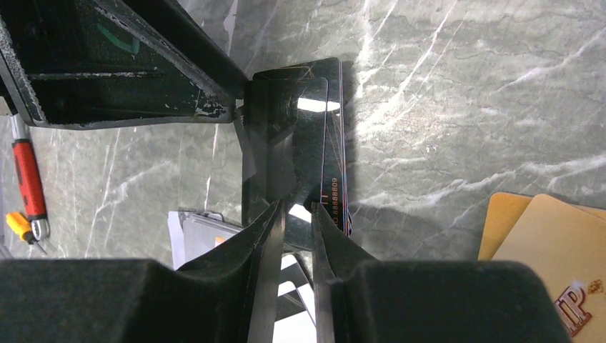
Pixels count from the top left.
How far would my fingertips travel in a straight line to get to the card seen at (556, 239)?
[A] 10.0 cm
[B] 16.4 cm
A
